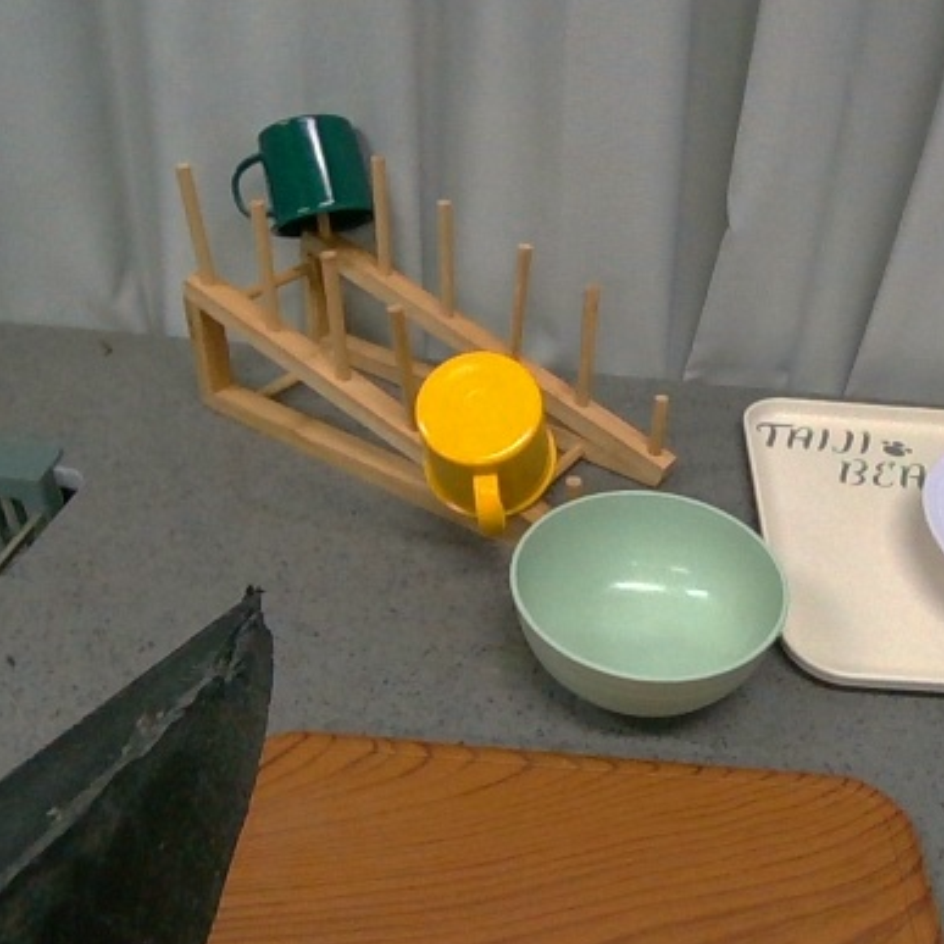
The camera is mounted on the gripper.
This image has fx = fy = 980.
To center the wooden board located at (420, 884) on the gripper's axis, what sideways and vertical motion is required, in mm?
left: 73, down: 271

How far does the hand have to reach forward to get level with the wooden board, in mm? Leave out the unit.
170

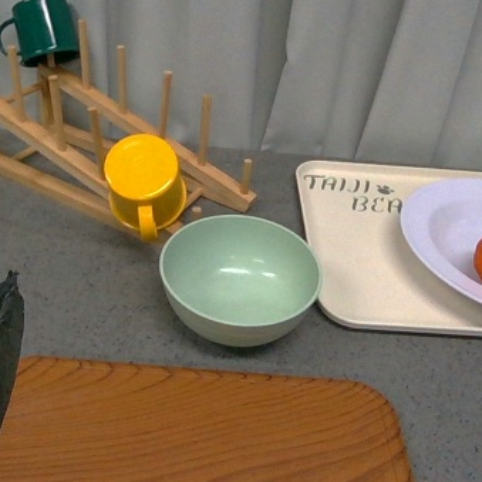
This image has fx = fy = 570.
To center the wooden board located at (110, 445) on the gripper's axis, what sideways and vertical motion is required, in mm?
left: 72, down: 270

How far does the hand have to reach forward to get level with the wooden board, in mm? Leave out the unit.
169

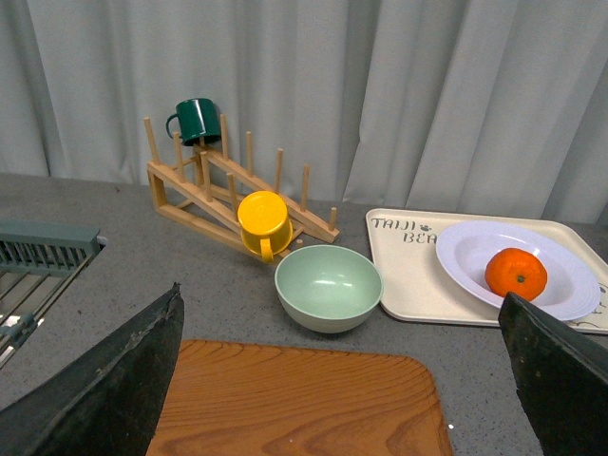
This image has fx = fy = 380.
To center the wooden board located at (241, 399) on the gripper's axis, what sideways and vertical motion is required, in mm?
left: 72, down: 270

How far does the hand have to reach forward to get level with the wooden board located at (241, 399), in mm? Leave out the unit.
168

